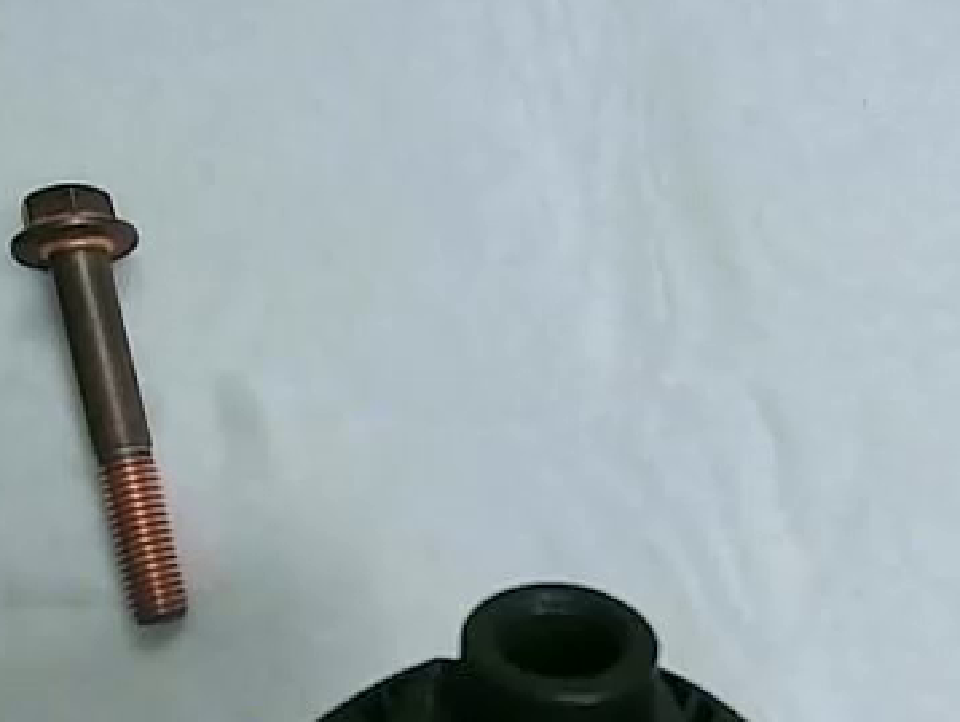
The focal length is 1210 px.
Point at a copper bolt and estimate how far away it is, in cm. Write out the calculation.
Pixel: (71, 234)
Edge pixels: (55, 187), (176, 548)
Span in pixels = √((176 − 55)² + (548 − 187)²) = 381 px
Physical span ≈ 6.1 cm
Depth = focal length × physical span / span in pixels = 1210 × 6.1 / 381 = 19.4 cm
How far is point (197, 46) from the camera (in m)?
0.211
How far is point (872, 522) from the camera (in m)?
0.197
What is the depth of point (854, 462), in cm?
19.8
